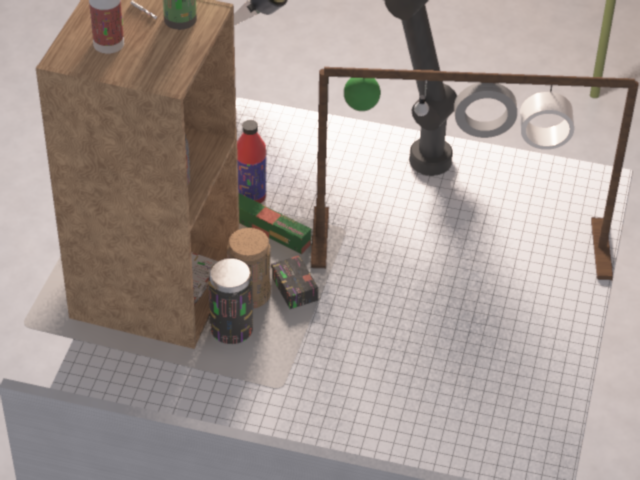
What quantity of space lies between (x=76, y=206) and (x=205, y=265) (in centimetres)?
36.9

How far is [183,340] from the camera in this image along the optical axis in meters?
3.057

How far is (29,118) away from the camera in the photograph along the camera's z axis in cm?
479.5

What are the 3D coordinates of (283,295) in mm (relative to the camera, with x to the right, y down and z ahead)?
(-68, 103, 3150)

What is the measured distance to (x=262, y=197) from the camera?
3.326 metres

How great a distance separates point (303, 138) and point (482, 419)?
79.2 cm

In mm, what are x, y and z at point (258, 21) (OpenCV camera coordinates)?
(-186, -661, 5120)

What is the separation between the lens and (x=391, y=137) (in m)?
3.475

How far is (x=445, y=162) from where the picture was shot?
3378 millimetres

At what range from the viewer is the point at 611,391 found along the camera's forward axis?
13.562 feet

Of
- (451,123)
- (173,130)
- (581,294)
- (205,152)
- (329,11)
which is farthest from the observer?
(329,11)

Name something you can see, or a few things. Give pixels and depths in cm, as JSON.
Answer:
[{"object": "ball", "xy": [362, 93], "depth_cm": 296.4}]

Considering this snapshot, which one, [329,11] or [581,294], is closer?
[581,294]

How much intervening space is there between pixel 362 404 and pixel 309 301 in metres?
0.255

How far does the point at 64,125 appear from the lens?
9.046 feet

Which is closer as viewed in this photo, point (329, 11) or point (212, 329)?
point (212, 329)

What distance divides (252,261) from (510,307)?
1.628 feet

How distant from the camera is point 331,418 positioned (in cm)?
296.1
